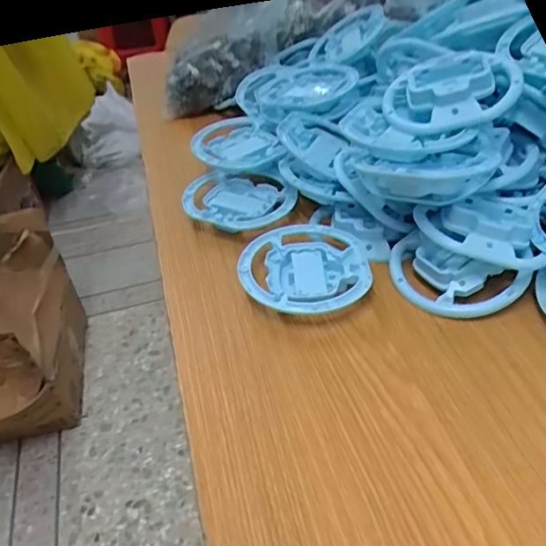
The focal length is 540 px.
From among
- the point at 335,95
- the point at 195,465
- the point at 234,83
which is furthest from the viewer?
the point at 234,83

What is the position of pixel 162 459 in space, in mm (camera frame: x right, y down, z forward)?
(-252, 425, 1233)

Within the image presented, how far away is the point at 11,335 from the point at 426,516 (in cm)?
105.3

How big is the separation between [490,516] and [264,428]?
0.136m

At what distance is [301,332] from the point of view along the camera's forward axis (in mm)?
405

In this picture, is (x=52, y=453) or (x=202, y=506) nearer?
(x=202, y=506)

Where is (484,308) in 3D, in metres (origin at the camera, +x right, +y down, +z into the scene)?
(0.158, 0.027, 0.402)

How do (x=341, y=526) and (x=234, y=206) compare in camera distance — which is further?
(x=234, y=206)

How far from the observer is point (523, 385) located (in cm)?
35.1

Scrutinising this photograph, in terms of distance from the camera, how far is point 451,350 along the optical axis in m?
0.379

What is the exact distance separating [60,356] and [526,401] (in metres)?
1.233

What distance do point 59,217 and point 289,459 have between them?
245.9cm

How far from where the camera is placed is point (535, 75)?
1.374 feet

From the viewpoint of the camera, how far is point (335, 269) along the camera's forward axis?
17.59 inches

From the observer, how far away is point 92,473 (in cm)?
120.7

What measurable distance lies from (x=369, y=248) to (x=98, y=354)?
1.310 meters

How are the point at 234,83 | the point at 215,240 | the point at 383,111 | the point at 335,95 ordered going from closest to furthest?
1. the point at 383,111
2. the point at 215,240
3. the point at 335,95
4. the point at 234,83

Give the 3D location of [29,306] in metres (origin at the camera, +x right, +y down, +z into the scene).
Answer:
(-0.593, 0.080, 1.315)

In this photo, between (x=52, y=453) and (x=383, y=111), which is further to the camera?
(x=52, y=453)

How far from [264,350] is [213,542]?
139 millimetres

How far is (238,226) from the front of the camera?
1.621 ft

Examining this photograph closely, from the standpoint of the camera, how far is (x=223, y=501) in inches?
11.91

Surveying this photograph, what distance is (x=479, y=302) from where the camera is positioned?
1.324 feet
